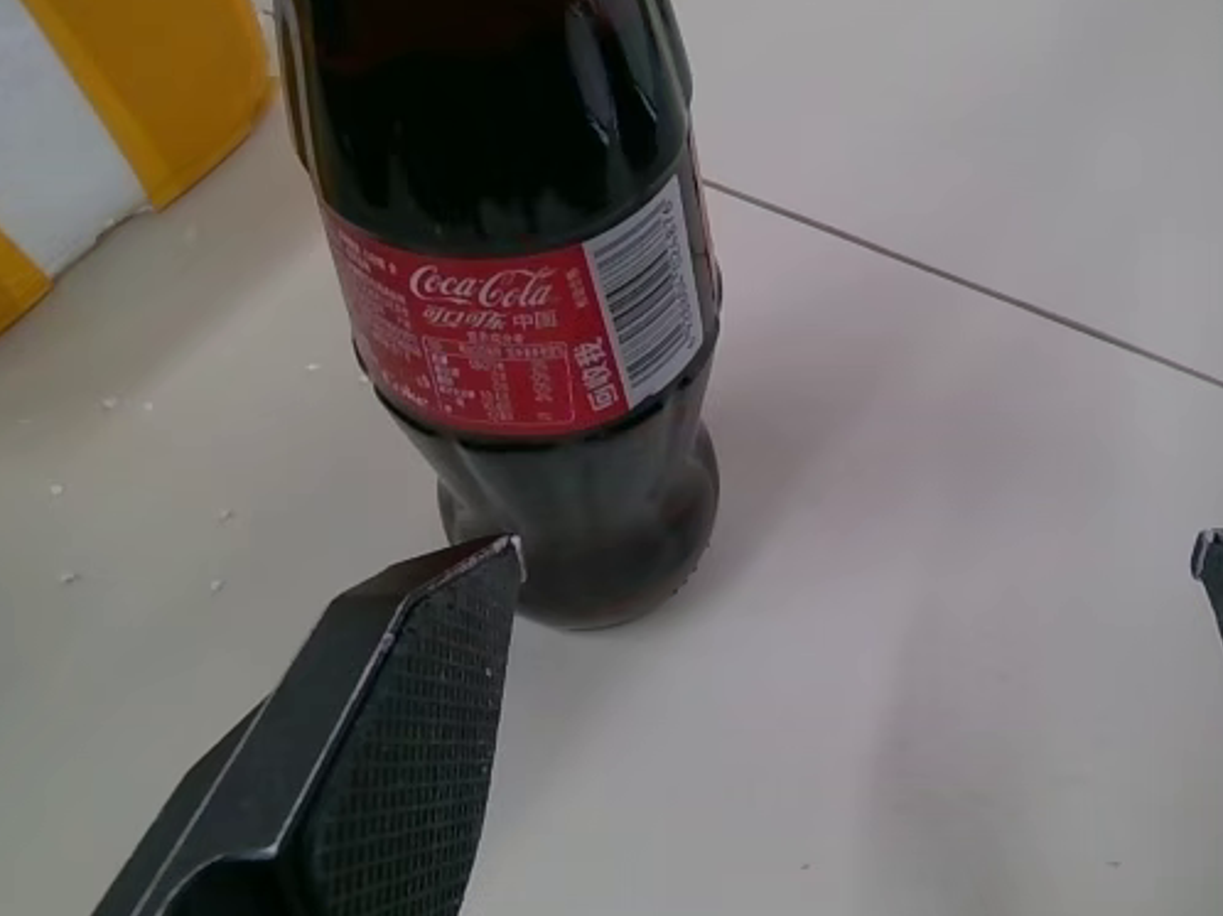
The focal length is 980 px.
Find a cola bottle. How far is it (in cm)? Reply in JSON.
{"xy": [516, 236], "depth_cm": 11.2}
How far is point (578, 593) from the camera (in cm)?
18.6
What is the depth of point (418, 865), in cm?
7.1
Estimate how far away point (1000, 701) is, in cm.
20.1
